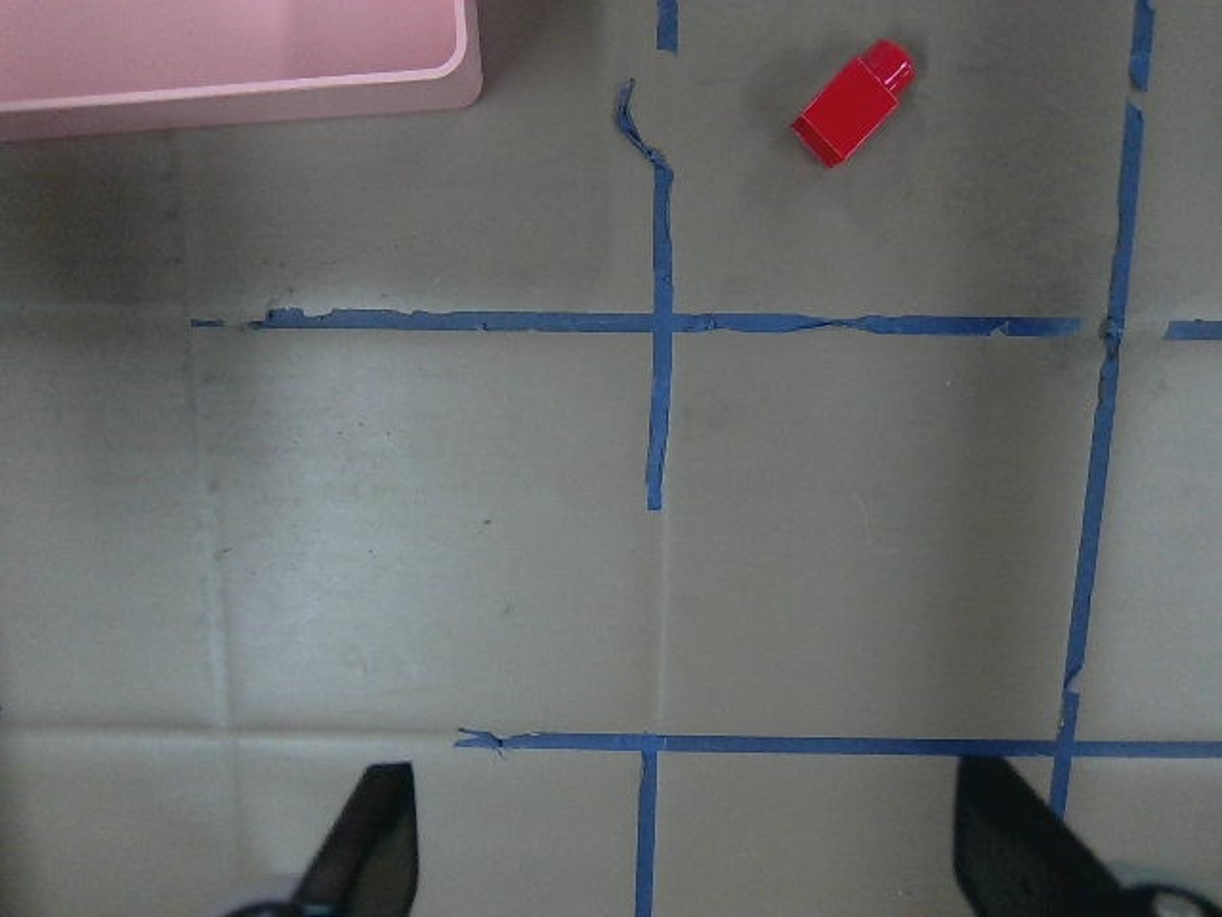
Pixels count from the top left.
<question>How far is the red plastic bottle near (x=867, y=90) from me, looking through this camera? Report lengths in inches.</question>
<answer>16 inches.</answer>
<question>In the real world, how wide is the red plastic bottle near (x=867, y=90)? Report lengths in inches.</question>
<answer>1 inch.</answer>
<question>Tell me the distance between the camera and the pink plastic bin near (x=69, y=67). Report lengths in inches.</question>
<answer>18 inches.</answer>
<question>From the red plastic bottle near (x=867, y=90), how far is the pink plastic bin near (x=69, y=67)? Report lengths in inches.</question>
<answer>16 inches.</answer>
